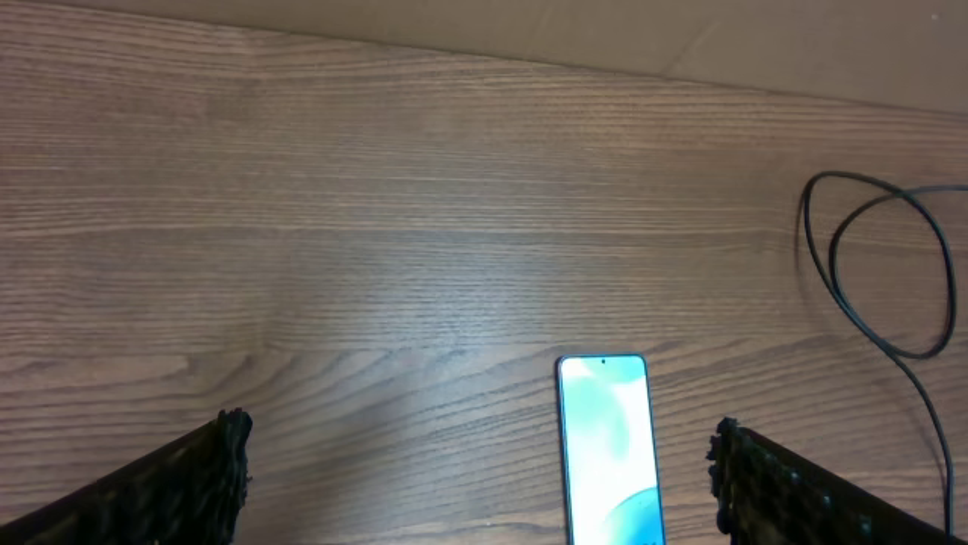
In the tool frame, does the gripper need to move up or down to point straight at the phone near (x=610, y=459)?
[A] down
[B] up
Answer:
[A]
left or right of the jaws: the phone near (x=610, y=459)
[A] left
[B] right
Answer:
[B]
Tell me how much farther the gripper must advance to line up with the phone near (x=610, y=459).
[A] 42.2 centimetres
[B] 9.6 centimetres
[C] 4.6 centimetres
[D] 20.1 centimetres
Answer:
[D]
